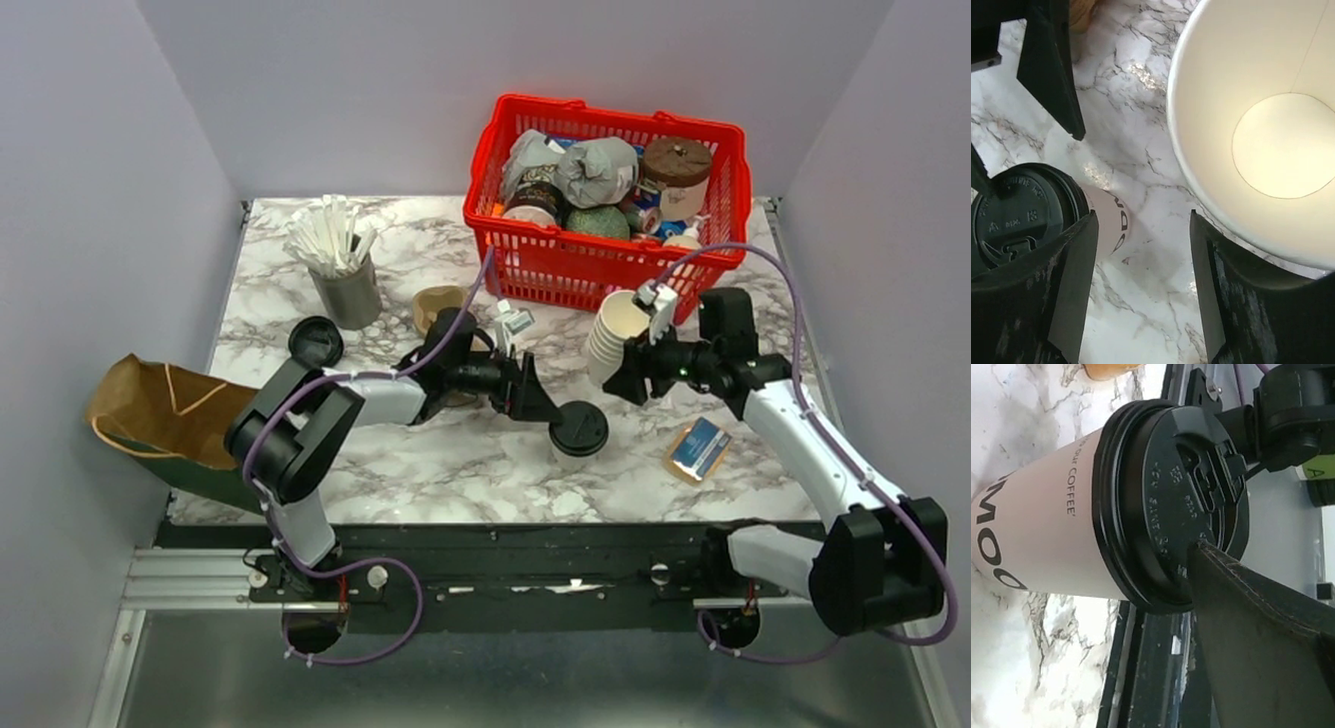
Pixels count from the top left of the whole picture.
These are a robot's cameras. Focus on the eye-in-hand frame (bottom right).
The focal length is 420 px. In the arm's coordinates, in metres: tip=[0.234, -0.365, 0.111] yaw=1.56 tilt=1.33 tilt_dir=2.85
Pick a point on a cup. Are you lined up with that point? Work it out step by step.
Cup: pixel (1060, 520)
Going straight down, the gripper lands at: (1076, 550)
Gap right in the picture ≈ 0.003 m
Gap up in the picture ≈ 0.014 m
Picture right, in the arm's axes = (cos(yaw), sin(yaw)) = (cos(1.56), sin(1.56)) = (0.011, 1.000)
Picture up, in the arm's axes = (-sin(yaw), cos(yaw)) = (-1.000, 0.011)
Move = gap right · picture right + gap up · picture up = 0.003 · (0.011, 1.000) + 0.014 · (-1.000, 0.011) = (-0.014, 0.003) m
Target = tip + move = (0.234, -0.365) + (-0.014, 0.003) = (0.220, -0.362) m
Length of the move = √((-0.014)² + 0.003²) = 0.014 m
Lined up (within 0.02 m)? 0.014 < 0.02, so yes
